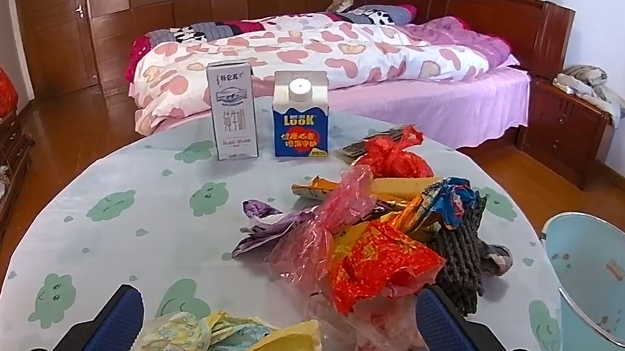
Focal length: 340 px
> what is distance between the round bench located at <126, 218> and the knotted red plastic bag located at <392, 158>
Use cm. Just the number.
30.8
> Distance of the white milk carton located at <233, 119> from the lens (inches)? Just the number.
16.9
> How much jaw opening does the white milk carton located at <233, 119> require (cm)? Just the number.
5.6
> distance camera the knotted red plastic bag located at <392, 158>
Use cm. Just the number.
37.0
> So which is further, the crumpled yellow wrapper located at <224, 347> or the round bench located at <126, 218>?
round bench
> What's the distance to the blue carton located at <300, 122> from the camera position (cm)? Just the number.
43.3
